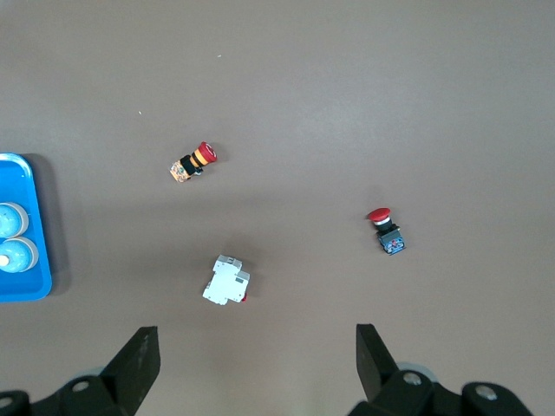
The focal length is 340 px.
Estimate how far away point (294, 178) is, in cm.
59.0
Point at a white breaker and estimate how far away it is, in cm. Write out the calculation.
Location: (228, 283)
Edges: (220, 304), (237, 260)
Apparent span = sqrt((237 - 220)^2 + (304 - 260)^2) = 47 px
Real span: about 8.2 cm
Distance from the camera = focal length * real span / apparent span = 340 * 8.2 / 47 = 59.3 cm
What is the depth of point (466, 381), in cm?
65.0
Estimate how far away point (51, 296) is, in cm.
63.0
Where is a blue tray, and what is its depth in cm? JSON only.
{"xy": [31, 285], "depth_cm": 61.3}
